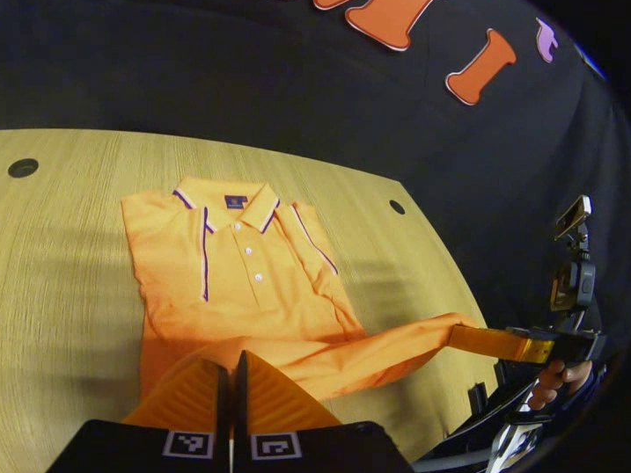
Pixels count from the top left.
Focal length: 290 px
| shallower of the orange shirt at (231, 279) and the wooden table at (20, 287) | the wooden table |
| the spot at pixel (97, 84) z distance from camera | 13.1 in |
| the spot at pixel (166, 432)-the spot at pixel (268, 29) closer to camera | the spot at pixel (166, 432) |
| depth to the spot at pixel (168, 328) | 10.0 in |
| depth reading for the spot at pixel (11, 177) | 9.8 in |
